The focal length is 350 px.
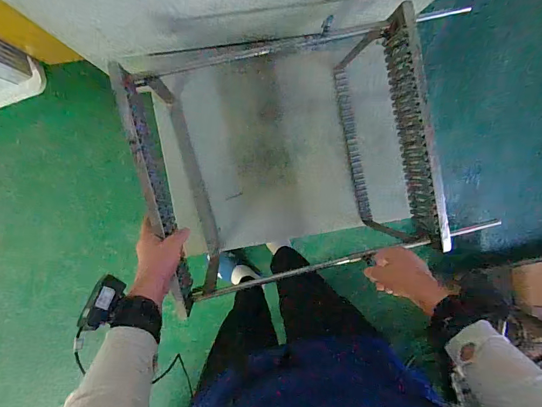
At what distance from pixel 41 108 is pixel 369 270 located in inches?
48.26

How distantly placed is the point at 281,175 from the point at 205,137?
0.196 m

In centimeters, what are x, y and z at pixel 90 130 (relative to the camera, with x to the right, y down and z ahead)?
(-69.1, -27.7, 133.7)

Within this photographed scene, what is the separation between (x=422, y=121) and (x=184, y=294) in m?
0.492

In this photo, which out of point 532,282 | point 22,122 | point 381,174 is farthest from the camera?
point 22,122

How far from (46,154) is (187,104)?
2.630 ft

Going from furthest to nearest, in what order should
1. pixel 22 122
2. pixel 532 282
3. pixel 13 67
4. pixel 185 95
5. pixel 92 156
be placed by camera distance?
pixel 92 156 > pixel 22 122 > pixel 13 67 > pixel 185 95 > pixel 532 282

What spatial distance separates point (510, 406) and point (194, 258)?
0.613 metres

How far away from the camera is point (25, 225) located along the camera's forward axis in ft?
4.053

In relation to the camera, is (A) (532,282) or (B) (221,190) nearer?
(A) (532,282)

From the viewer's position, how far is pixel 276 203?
0.833 metres

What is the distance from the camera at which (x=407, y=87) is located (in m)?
0.607

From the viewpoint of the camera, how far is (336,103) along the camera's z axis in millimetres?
803

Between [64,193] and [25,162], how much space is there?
0.162 metres

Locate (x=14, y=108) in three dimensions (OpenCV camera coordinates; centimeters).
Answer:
(-87.3, -32.1, 118.7)

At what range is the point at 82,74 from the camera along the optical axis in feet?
4.122

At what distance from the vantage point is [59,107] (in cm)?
124.8

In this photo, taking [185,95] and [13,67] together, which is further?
[13,67]

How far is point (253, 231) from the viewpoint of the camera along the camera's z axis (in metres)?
0.826

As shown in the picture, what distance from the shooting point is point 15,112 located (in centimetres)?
118.7

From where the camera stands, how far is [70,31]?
1.903 ft

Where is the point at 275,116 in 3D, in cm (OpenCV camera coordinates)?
(1.2, -19.9, 80.8)
